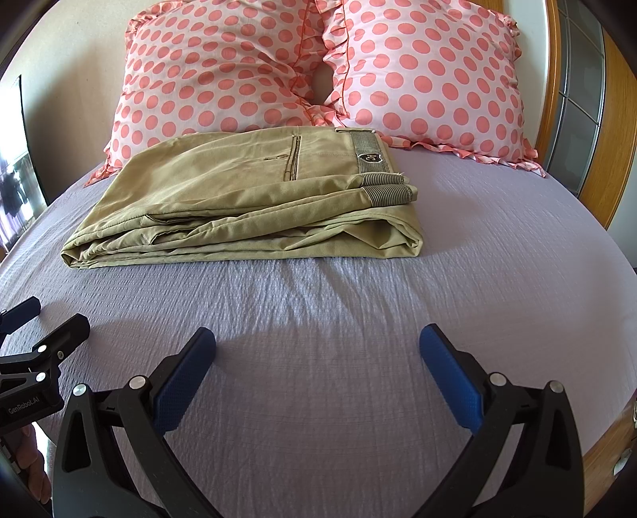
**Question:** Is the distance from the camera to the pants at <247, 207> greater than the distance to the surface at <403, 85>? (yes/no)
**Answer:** No.

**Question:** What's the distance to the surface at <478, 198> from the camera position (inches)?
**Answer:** Roughly 8.8 in.

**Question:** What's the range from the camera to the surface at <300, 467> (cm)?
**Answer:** Roughly 7.1 cm.

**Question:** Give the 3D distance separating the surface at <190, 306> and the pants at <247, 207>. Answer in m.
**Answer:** Roughly 0.073 m.

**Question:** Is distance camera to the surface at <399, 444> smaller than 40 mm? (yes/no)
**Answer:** No.

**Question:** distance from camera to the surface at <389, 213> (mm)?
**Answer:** Roughly 151 mm.

